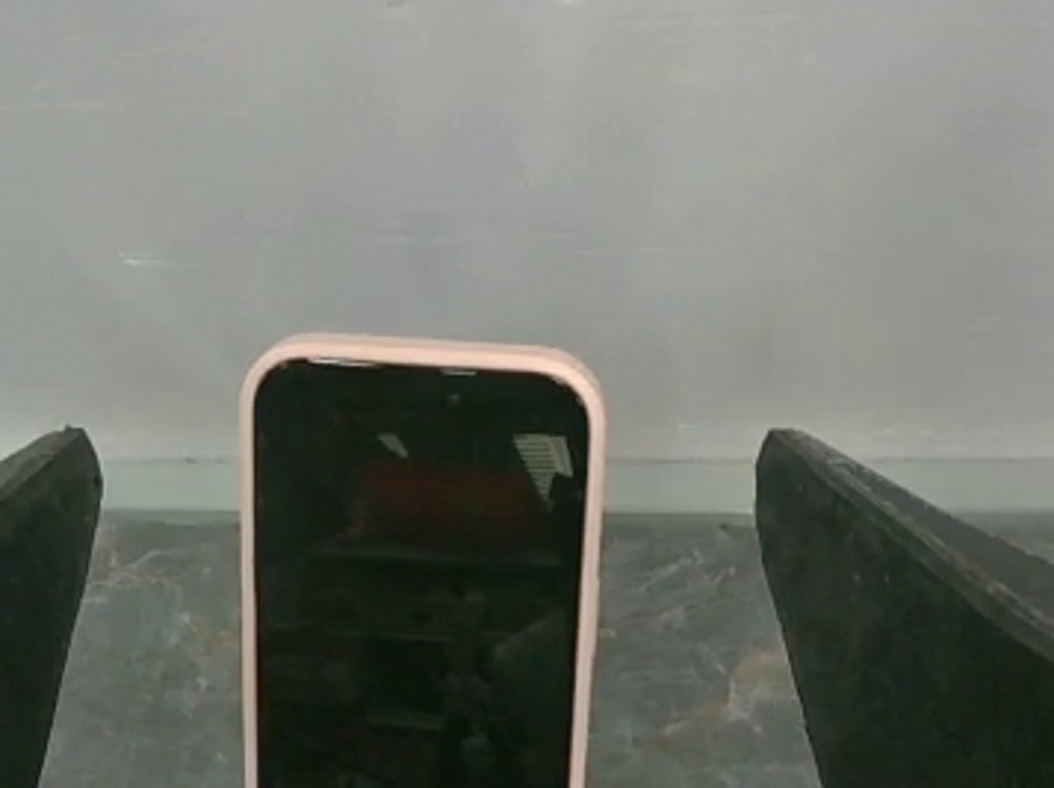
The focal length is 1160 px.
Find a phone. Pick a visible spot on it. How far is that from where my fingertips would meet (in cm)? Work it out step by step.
Where the fingertips would meet: at (425, 462), depth ≈ 14.9 cm
Phone: at (423, 476), depth ≈ 23.7 cm
Ahead = object depth - fingertip depth = 23.7 - 14.9 = 8.8 cm
Right of the fingertips ≈ -0.2 cm
Down from the fingertips ≈ 1.5 cm
Total distance = √(ahead² + right² + down²) = √(8.8² + (-0.2)² + 1.5²) = 8.9 cm
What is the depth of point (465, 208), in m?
0.34
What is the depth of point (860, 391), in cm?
39.8
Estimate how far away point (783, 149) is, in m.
0.32
